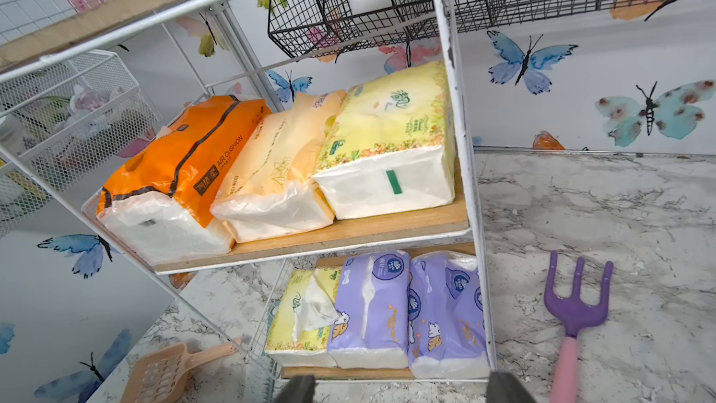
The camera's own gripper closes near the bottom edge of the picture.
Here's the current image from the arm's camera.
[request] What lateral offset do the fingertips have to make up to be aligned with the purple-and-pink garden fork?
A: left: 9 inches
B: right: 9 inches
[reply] B
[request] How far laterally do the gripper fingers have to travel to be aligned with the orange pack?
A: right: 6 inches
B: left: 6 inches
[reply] B
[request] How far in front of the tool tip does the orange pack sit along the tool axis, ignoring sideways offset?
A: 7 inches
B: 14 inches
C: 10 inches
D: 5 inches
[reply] A
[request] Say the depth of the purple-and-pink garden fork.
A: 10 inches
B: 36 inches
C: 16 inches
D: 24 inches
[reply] C
